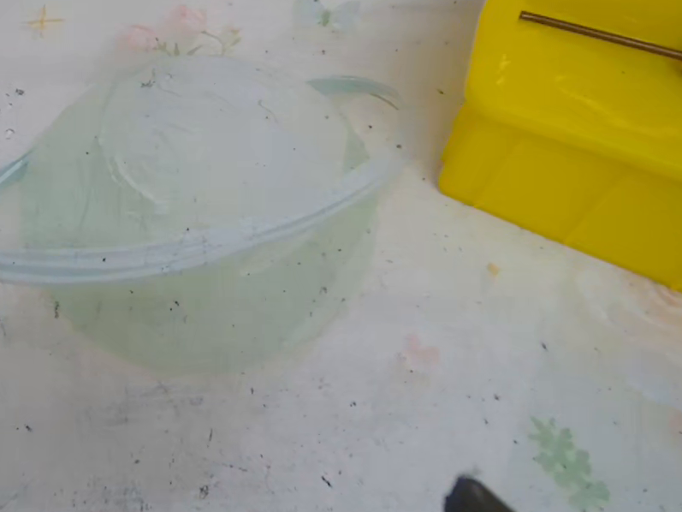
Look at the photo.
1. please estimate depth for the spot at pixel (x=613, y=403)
About 0.303 metres from the camera.
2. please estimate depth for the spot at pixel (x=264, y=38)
About 0.371 metres from the camera.
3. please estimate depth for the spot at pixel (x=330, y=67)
About 0.368 metres from the camera.
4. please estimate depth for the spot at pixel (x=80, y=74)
About 0.328 metres from the camera.
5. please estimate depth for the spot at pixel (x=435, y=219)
About 0.330 metres from the camera.
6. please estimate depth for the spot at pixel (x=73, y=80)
About 0.325 metres from the camera.
